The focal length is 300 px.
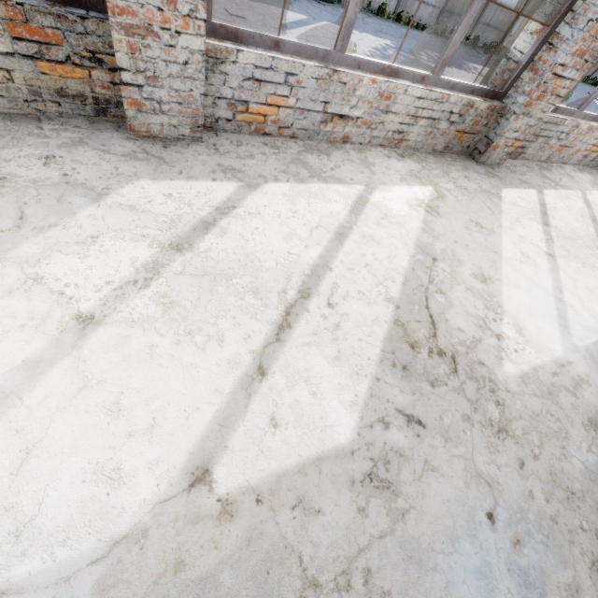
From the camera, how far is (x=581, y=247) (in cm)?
382

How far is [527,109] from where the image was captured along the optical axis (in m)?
3.85

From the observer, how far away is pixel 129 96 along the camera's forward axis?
90.1 inches

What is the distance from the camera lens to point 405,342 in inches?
83.8

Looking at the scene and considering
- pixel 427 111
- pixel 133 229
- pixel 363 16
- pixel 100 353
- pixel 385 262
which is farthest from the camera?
pixel 363 16

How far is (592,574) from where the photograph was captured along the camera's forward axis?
160 cm

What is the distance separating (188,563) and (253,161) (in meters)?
2.88

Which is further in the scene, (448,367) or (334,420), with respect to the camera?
(448,367)

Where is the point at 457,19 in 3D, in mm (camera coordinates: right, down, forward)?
(8963, -15838, 16922)

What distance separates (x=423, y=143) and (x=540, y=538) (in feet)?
13.6

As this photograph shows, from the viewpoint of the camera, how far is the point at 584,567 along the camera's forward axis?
1.61 meters

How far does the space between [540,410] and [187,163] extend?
10.9 feet

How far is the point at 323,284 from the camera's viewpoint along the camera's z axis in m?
2.21

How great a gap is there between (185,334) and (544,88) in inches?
195

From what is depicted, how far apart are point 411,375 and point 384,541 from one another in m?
0.93

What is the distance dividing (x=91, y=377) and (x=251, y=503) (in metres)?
0.97

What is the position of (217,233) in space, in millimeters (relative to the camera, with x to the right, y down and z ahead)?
(-601, -485, 2199)

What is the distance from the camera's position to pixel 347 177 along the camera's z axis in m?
3.16

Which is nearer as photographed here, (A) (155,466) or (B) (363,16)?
(A) (155,466)

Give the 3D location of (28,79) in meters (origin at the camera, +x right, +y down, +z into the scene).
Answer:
(-1.96, -1.59, 2.17)

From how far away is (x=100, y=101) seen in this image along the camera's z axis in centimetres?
242

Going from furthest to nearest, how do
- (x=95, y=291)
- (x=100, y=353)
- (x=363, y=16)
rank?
1. (x=363, y=16)
2. (x=95, y=291)
3. (x=100, y=353)

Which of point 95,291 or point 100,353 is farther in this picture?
point 95,291
